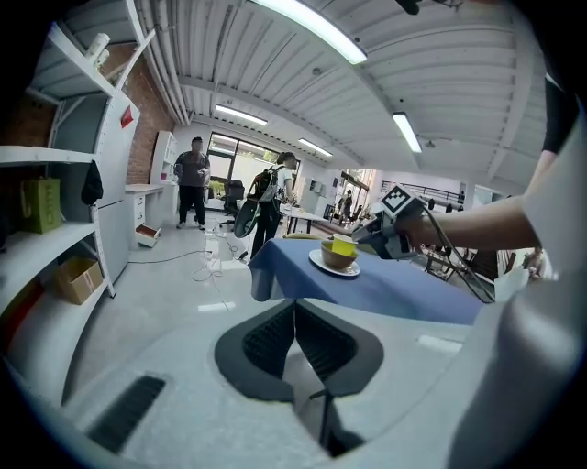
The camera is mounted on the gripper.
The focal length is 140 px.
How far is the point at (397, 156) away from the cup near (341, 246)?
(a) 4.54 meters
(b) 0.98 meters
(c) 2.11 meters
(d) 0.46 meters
(a) 4.54 meters
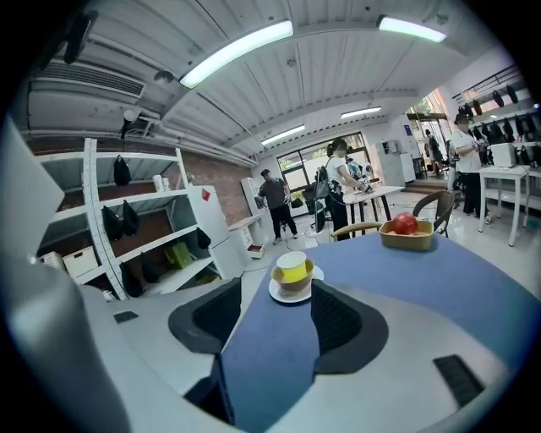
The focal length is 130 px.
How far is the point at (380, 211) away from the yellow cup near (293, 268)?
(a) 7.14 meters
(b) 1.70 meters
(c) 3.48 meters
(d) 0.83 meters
(c) 3.48 meters
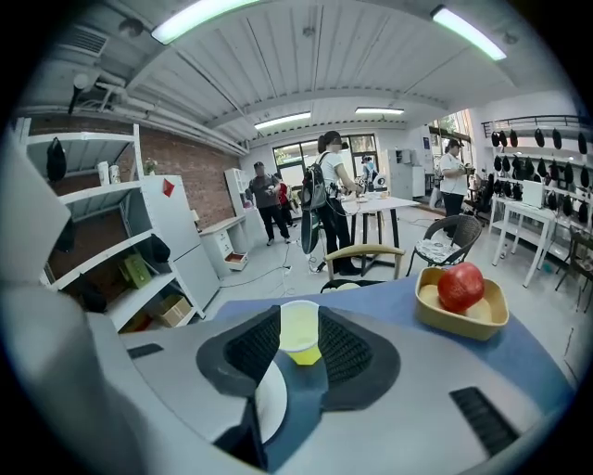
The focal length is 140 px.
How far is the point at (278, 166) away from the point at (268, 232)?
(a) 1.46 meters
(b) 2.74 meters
(b) 2.74 meters
